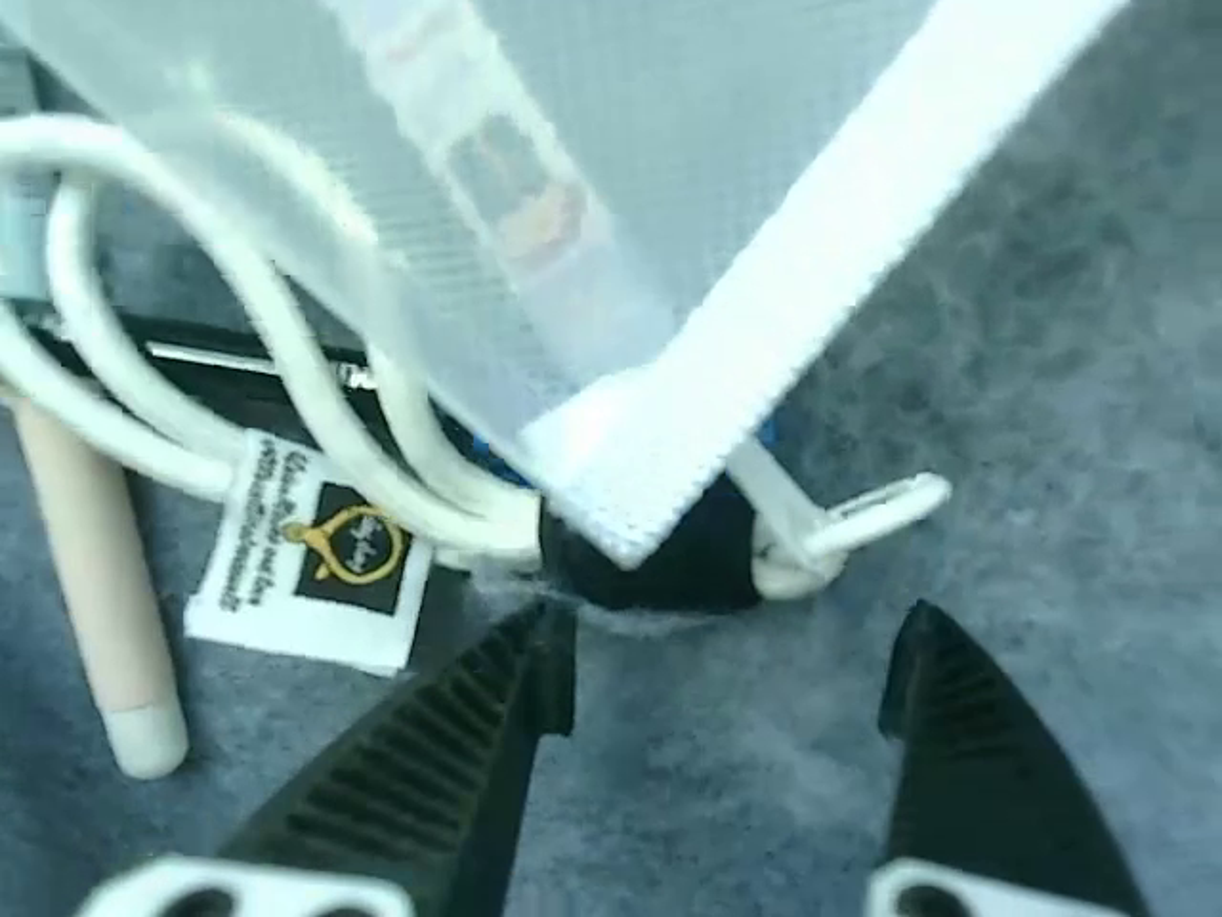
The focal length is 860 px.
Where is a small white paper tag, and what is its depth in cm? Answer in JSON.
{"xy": [312, 577], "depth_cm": 12.0}
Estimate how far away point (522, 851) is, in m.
0.151
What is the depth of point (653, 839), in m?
0.146
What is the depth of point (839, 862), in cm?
14.2
